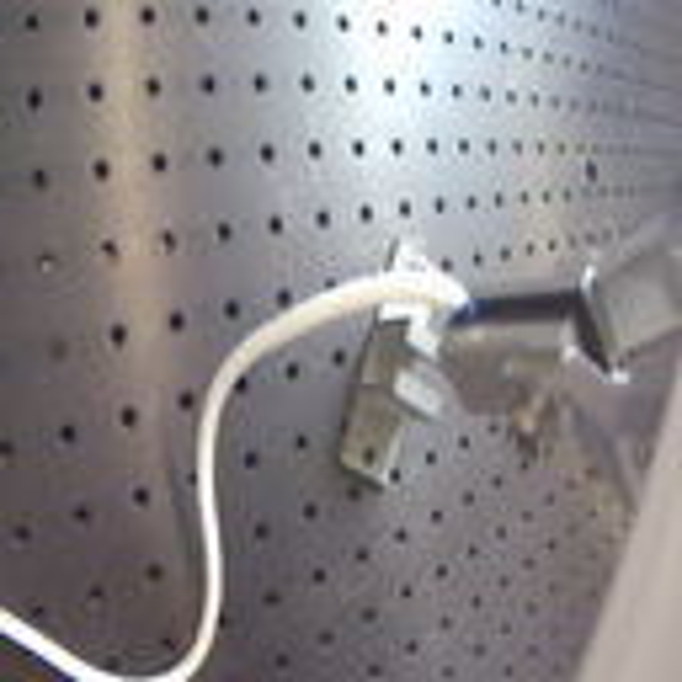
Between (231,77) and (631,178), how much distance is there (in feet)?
1.129

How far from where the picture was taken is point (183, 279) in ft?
0.722

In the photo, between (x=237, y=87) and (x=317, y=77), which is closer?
(x=237, y=87)

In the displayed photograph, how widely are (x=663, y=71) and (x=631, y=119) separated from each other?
10.1 centimetres

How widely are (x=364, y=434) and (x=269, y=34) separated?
14.8cm

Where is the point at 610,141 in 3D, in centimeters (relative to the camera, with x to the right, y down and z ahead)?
(20.9, -12.2, 40.1)

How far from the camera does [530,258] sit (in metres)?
0.339

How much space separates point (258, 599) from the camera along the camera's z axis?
236 mm

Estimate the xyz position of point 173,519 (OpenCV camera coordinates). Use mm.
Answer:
(-70, 53, 216)

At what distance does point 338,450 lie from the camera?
0.852 ft

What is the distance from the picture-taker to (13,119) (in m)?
0.181

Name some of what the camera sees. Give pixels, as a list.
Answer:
- cable (253, 359)

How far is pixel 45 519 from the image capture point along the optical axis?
0.188 metres

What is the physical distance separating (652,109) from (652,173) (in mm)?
50

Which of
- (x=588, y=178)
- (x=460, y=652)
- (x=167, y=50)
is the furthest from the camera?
(x=588, y=178)

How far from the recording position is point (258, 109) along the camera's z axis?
23.8 centimetres

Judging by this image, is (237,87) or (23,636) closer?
(23,636)

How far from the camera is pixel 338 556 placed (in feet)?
0.850
